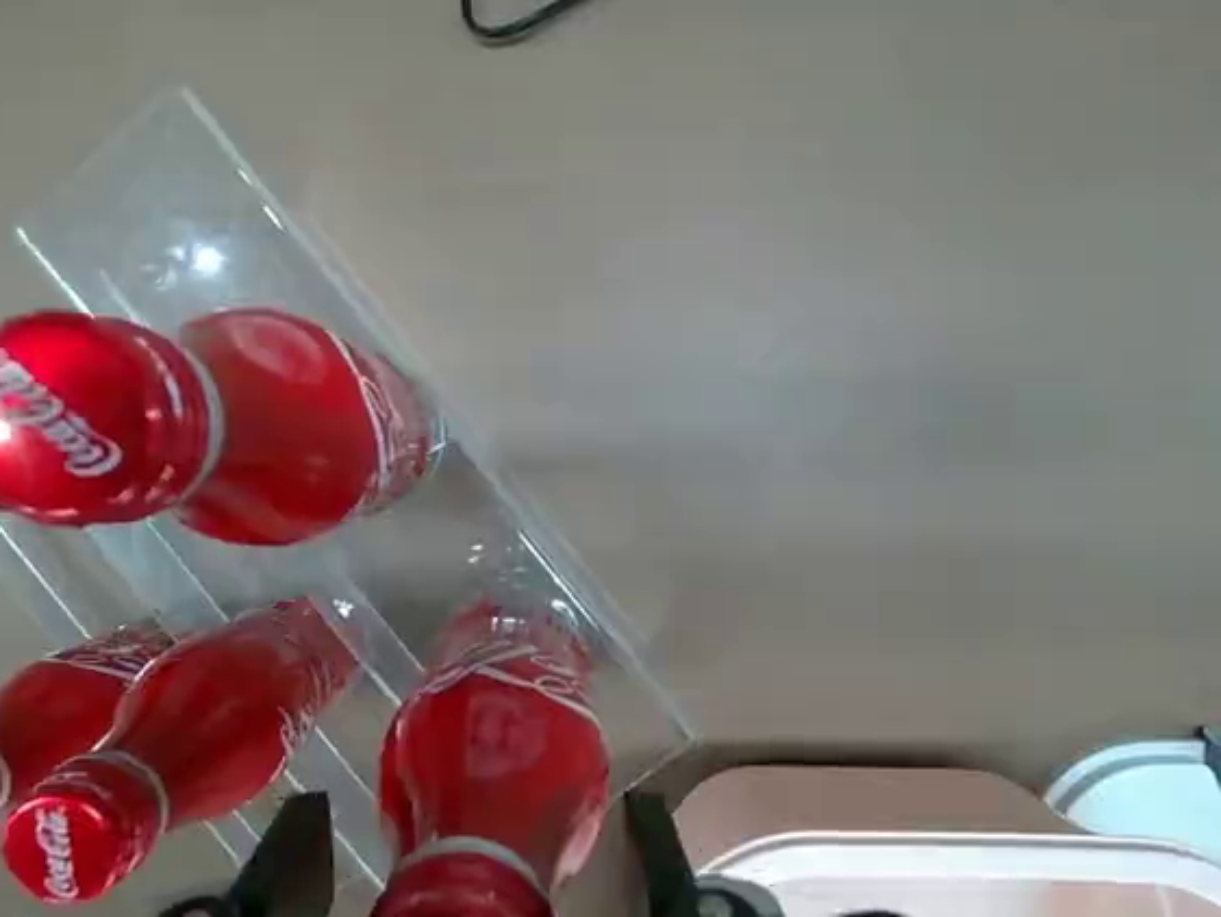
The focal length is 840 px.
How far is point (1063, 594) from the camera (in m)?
0.429
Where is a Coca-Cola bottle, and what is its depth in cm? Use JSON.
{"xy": [476, 813], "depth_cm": 14.1}
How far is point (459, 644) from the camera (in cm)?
21.7
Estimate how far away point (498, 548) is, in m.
0.439
